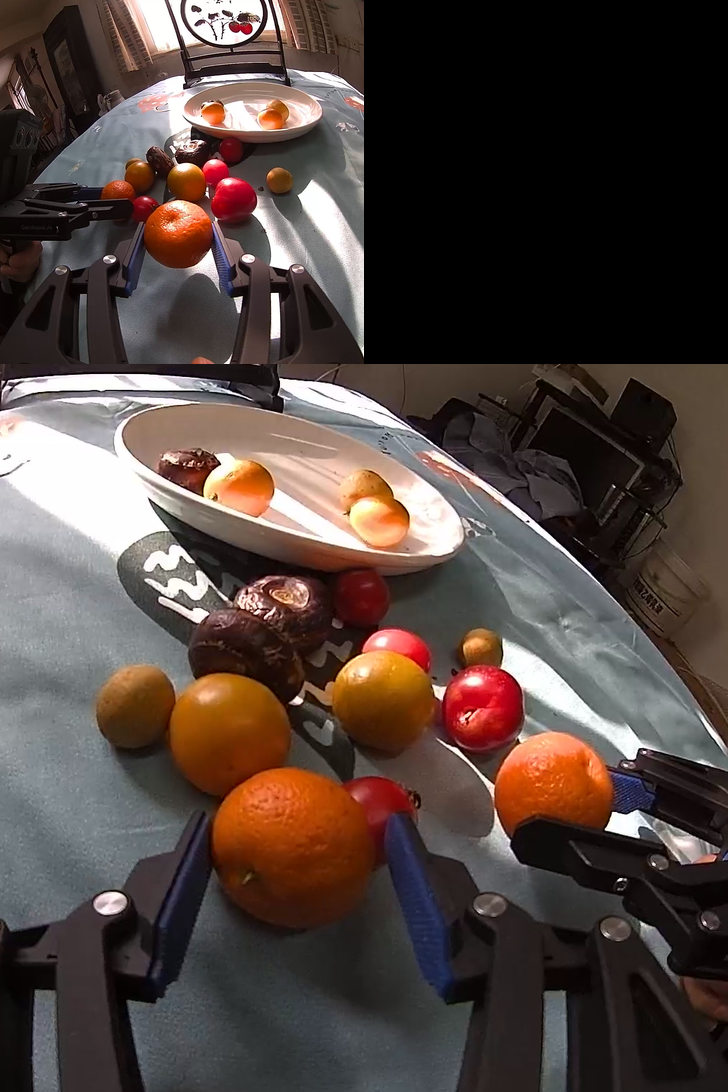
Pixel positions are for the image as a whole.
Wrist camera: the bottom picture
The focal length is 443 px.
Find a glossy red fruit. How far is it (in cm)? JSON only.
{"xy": [482, 707], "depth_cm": 17.6}
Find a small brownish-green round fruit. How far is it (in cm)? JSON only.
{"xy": [133, 707], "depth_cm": 13.0}
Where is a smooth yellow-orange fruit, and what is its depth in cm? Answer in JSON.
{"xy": [228, 732], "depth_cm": 12.5}
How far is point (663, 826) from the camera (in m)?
0.199
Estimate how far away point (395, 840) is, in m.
0.108
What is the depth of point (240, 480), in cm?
21.3
